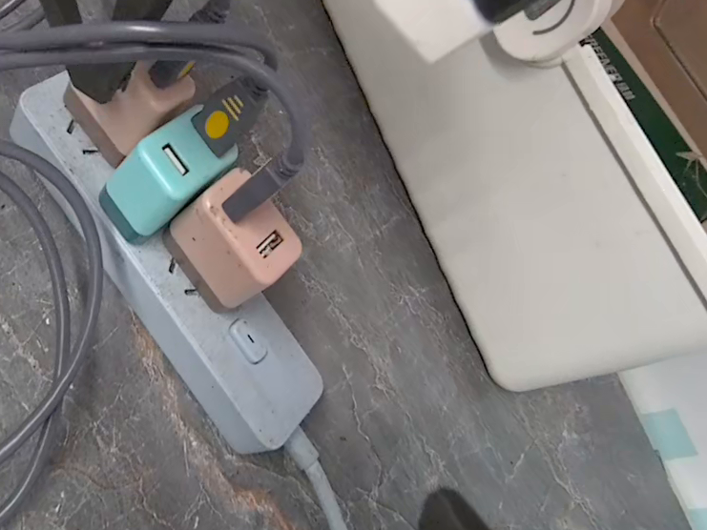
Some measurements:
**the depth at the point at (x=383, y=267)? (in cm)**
38.5

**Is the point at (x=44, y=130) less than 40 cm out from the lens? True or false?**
true

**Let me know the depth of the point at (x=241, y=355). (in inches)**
10.6

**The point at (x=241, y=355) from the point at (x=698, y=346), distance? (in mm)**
197

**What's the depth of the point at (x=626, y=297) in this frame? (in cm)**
33.4

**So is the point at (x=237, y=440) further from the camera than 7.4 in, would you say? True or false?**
true

